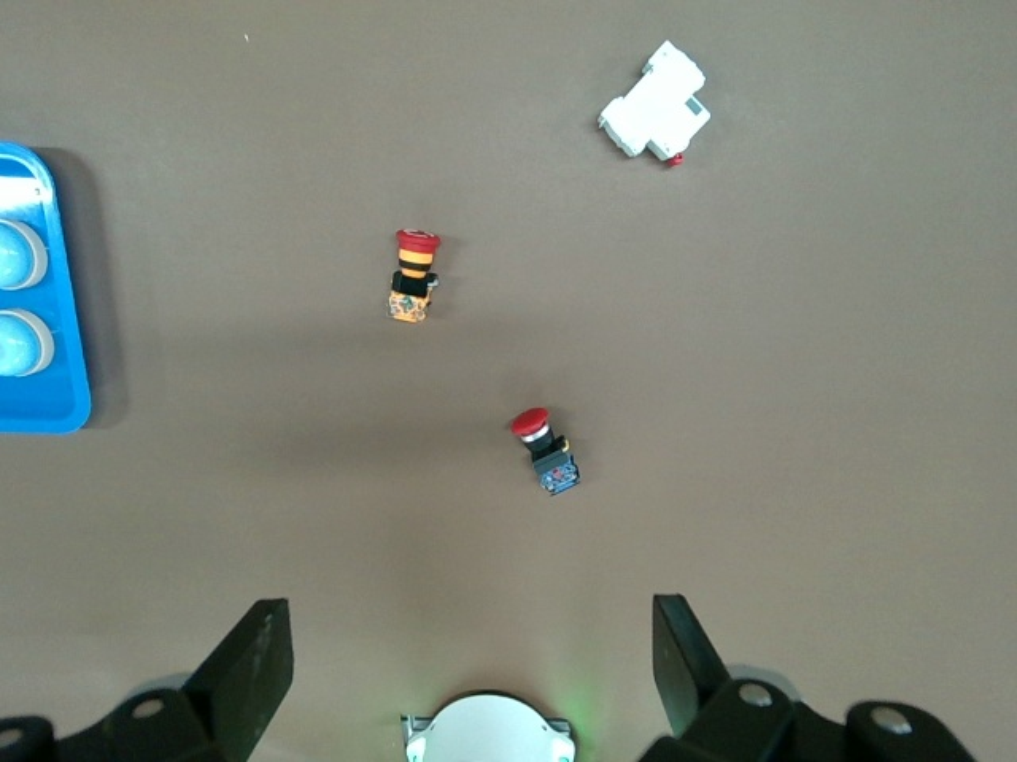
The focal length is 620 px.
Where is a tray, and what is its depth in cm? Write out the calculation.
Location: (46, 416)
Opposite edges: (46, 164), (46, 434)
Size in the image = 434 - 164 = 270 px
Actual size ≈ 25.2 cm
Depth = focal length * actual size / size in the image = 620 * 25.2 / 270 = 57.9 cm
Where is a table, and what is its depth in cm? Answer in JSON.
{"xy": [461, 627], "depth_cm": 66.1}
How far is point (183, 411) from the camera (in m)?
0.608
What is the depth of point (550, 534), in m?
0.626
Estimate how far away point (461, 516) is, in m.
0.625
